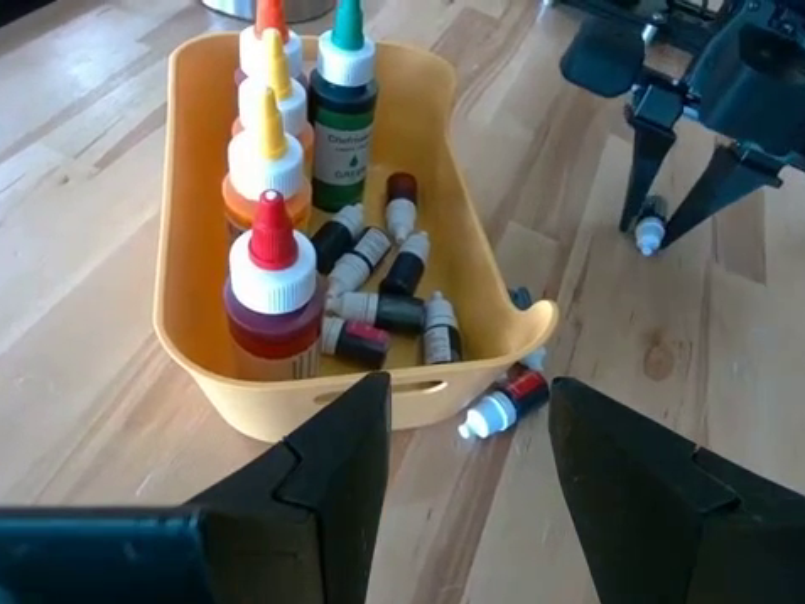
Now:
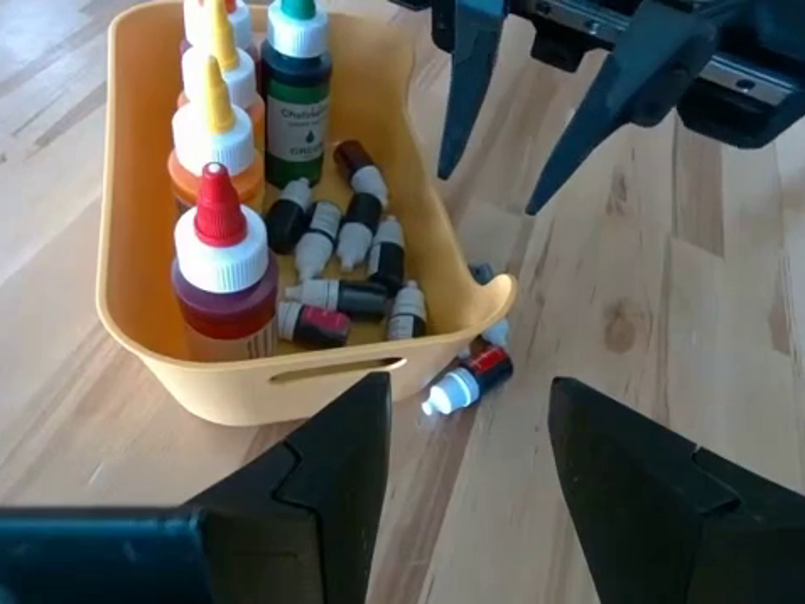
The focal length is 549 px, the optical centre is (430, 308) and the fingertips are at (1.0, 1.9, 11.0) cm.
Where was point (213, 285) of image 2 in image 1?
[264, 307]
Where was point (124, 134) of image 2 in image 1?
[181, 161]
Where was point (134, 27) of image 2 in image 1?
[192, 58]
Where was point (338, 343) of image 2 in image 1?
[377, 360]
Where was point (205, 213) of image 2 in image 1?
[259, 238]
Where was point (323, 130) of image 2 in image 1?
[366, 155]
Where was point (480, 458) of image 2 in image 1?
[516, 481]
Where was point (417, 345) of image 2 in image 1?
[457, 369]
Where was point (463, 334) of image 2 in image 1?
[502, 360]
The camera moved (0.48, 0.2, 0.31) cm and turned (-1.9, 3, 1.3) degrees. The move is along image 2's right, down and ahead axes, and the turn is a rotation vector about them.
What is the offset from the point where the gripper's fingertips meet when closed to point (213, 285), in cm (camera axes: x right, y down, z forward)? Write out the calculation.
In image 1: (264, 307)
Lens distortion: small
Without the rotation = (264, 307) rotated by (1.9, -3, -1.3) degrees = (232, 293)
Disparity in x = 232 - 213 = 19 px
Pixels from centre = 232 - 430 = -198 px
Depth = (focal length * move right - pixels from centre * move ahead) / disparity = (549 * 0.48 - (-198) * 0.31) / 19 = (263.52 - (-61.38)) / 19 = 324.9 / 19 = 17.1 cm
Right of the camera = (x - centre x) * depth / focal length = (213 - 430) * 17.1 / 549 = -6.8 cm
Down from the camera = (y - centre y) * depth / focal length = (285 - 308) * 17.1 / 549 = -0.7 cm
Offset = (right, down, depth) - fingertips = (-6.8, -0.7, 17.1) - (1.0, 1.9, 11.0) = (-7.8, -2.6, 6.1) cm
Between the fingers? no
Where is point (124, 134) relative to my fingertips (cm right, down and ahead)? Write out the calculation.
In image 1: (181, 161)
Lens distortion: small, but there's too little parallax to triangulate reliably
Estimated depth ≈ 21.8 cm
Right of the camera ≈ -12.3 cm
Down from the camera ≈ -7.0 cm
Offset = (right, down, depth) - fingertips = (-12.3, -7.0, 21.8) - (1.0, 1.9, 11.0) = (-13.3, -8.9, 10.8) cm
Between the fingers? no
